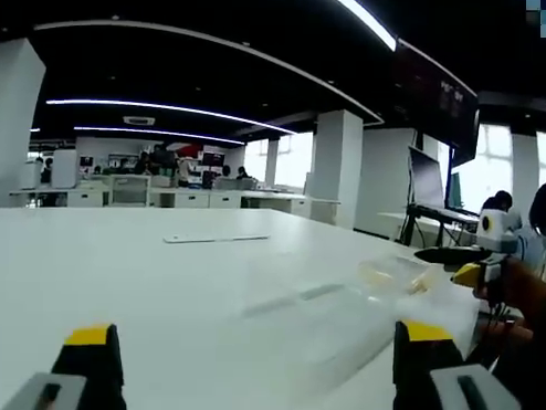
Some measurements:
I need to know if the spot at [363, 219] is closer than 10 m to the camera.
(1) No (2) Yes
(2) Yes
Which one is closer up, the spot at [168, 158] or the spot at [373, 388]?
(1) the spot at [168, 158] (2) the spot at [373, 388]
(2) the spot at [373, 388]
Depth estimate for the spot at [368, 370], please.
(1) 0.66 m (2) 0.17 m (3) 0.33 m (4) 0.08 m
(2) 0.17 m
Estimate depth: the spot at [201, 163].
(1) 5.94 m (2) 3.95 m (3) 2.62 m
(1) 5.94 m
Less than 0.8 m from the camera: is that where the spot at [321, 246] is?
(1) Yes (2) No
(1) Yes
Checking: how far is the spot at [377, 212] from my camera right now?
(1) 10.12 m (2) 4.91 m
(2) 4.91 m
